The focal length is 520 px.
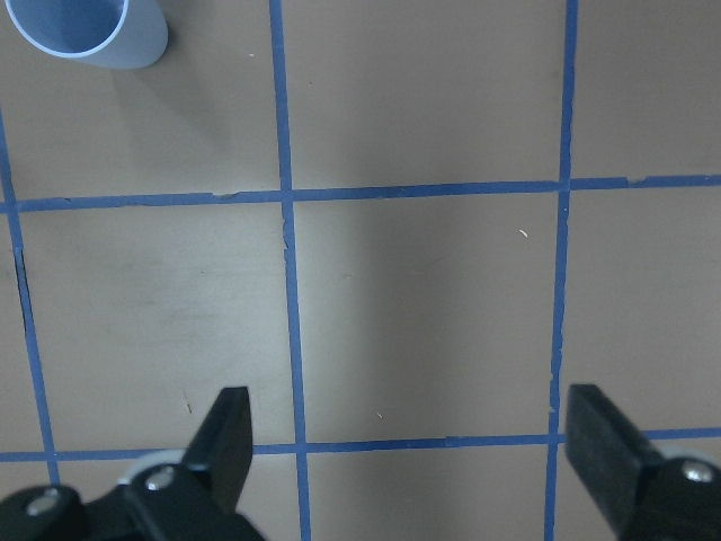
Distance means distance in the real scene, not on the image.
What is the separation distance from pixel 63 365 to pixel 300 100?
1.064ft

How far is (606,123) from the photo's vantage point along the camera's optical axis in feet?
1.496

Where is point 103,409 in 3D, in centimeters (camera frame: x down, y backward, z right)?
(13.1, -48.5, -24.5)

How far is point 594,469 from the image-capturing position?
0.121 metres

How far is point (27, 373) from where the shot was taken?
1.576 feet

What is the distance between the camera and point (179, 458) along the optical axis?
0.344 ft

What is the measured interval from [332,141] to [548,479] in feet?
1.216

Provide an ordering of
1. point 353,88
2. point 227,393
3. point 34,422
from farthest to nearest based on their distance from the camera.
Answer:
point 34,422 → point 353,88 → point 227,393

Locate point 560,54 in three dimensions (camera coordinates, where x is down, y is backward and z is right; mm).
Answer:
(-185, -449, 168)

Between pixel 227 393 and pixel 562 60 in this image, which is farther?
pixel 562 60

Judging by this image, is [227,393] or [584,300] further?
[584,300]

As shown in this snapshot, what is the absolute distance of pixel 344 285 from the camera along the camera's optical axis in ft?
1.543

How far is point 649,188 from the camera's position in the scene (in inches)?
18.21

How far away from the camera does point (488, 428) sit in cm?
48.5

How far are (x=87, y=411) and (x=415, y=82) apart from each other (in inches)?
16.68

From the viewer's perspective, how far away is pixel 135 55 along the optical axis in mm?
404

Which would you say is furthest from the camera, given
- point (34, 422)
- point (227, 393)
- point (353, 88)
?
point (34, 422)

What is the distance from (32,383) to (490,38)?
0.517 metres

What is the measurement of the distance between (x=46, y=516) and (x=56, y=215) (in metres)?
0.442

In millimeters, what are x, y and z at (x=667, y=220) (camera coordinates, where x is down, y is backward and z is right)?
(-44, -466, 270)

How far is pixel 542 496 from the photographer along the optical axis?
49.2 centimetres

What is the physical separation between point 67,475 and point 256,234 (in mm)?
295
